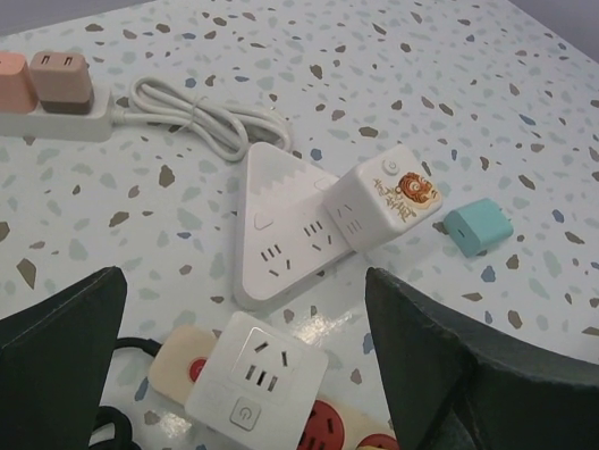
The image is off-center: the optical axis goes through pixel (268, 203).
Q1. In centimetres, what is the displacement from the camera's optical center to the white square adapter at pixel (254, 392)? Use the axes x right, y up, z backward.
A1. (-0.8, -11.4, -26.6)

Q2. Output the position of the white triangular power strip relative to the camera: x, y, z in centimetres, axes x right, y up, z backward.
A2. (1.7, -2.7, -34.3)

